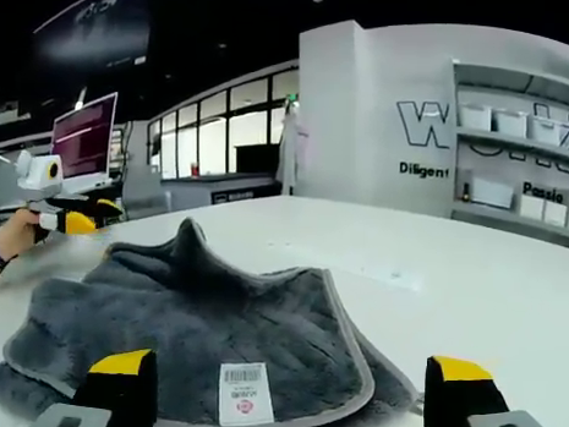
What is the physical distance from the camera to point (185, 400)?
114 mm

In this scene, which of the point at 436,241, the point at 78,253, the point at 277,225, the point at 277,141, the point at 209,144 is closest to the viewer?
the point at 78,253

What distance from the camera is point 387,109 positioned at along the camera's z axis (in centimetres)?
239.0

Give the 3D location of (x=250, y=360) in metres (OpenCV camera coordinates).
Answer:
(-0.024, 0.101, 0.156)

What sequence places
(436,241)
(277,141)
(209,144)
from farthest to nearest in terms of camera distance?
1. (209,144)
2. (277,141)
3. (436,241)

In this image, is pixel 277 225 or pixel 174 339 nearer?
pixel 174 339

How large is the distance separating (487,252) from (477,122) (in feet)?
5.686

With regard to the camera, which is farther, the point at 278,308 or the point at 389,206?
the point at 389,206

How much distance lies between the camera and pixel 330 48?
2447mm

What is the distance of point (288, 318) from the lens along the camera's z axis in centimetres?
20.6

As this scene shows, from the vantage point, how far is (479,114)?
149.1 centimetres

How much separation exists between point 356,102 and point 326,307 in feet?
8.678

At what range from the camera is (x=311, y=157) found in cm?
284.3

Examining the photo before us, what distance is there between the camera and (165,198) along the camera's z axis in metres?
2.607

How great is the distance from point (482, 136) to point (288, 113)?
77.83 inches

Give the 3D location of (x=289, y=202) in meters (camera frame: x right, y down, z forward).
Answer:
(0.019, -0.043, 1.012)

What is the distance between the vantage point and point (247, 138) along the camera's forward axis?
4.395 metres

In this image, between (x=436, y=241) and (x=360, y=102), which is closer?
(x=436, y=241)

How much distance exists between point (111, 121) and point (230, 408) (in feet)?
2.363

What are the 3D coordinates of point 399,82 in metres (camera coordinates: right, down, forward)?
(1.184, -1.403, 2.257)

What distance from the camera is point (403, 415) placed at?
11.3 cm

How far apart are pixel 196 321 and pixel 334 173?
2.655 metres

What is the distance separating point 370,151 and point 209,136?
3607mm
